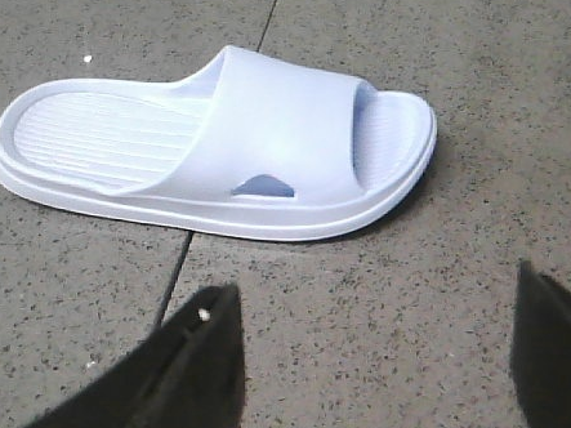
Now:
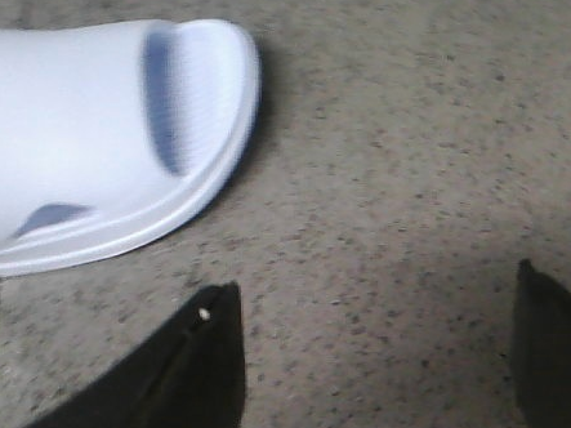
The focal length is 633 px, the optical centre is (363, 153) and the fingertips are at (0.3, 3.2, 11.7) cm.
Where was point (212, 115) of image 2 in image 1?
[394, 156]
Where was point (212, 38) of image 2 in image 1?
[401, 105]
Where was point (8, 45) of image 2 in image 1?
[266, 63]
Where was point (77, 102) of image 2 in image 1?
[306, 111]
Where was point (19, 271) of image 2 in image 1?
[214, 230]
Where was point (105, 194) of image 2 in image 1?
[308, 180]
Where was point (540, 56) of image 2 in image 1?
out of view
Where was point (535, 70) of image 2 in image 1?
out of view
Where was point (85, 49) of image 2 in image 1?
[317, 81]
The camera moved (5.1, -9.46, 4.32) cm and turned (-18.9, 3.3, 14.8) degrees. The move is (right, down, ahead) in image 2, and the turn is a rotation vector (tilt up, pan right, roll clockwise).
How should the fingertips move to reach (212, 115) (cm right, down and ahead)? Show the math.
Same point in image 1: (394, 156)
Lens distortion: small
With the camera's turn undone = (394, 156) rotated by (18.9, -3.3, -14.8) degrees = (330, -62)
Parallax in y = -62 − 115 = -177 px
Pixels from centre = -62 − 153 = -215 px
Depth = (focal length × move down − pixels from centre × move ahead) / parallax = (633 × (-9.46) − (-215) × 4.32) / (-177) = (-5988.18 − (-928.8)) / (-177) = -5059.38 / (-177) = 28.6 cm
Right of the camera = (x − centre x) × depth / focal length = (212 − 363) × 28.6 / 633 = -6.8 cm
Down from the camera = (y − centre y) × depth / focal length = (115 − 153) × 28.6 / 633 = -1.7 cm
Offset = (right, down, depth) − fingertips = (-6.8, -1.7, 28.6) − (0.3, 3.2, 11.7) = (-7.1, -4.9, 16.9) cm
Would the fingertips close on that exact spot? no
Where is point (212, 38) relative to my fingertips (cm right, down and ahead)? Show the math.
Same point in image 1: (401, 105)
Lens distortion: small
With the camera's turn undone = (401, 105) rotated by (18.9, -3.3, -14.8) degrees = (323, -120)
Parallax in y = -120 − 38 = -158 px
Pixels from centre = -120 − 153 = -273 px
Depth = (focal length × move down − pixels from centre × move ahead) / parallax = (633 × (-9.46) − (-273) × 4.32) / (-158) = (-5988.18 − (-1179.36)) / (-158) = -4808.82 / (-158) = 30.4 cm
Right of the camera = (x − centre x) × depth / focal length = (212 − 363) × 30.4 / 633 = -7.3 cm
Down from the camera = (y − centre y) × depth / focal length = (38 − 153) × 30.4 / 633 = -5.5 cm
Offset = (right, down, depth) − fingertips = (-7.3, -5.5, 30.4) − (0.3, 3.2, 11.7) = (-7.6, -8.7, 18.7) cm
Would the fingertips close on that exact spot? no
